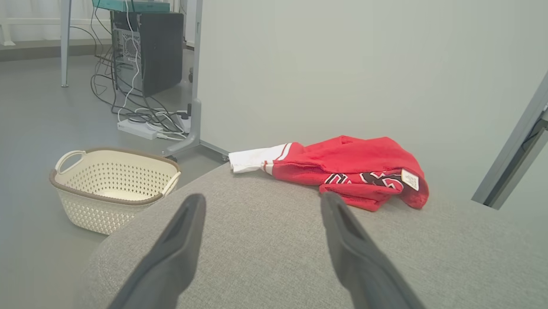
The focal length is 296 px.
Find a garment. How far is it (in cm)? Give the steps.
Position in the image: (357, 171)
Endpoints: (232, 170), (424, 175)
Size in pixels = sqrt((424 - 232)^2 + (175 - 170)^2) = 192 px
Physical size: about 28.0 cm
Distance from the camera = focal length * physical size / size in pixels = 296 * 28.0 / 192 = 43.2 cm
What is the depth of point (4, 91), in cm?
156.9
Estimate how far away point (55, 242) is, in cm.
75.1
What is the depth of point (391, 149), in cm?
45.7
